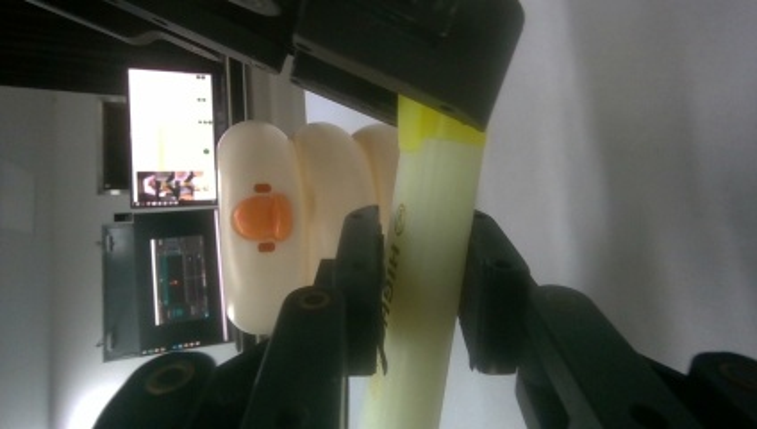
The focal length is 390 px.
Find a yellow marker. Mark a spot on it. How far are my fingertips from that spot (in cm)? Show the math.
Where the fingertips would meet: pixel (411, 240), depth ≈ 11.4 cm
Yellow marker: pixel (440, 143), depth ≈ 7.3 cm
Forward = object depth - fingertip depth = 7.3 - 11.4 = -4.1 cm
Right of the fingertips ≈ 0.2 cm
Down from the fingertips ≈ -2.1 cm
Total distance = sqrt(forward^2 + right^2 + down^2) = sqrt((-4.1)^2 + 0.2^2 + (-2.1)^2) = 4.6 cm
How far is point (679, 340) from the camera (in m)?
0.09
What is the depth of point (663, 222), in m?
0.09
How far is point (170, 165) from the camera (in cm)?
194.6
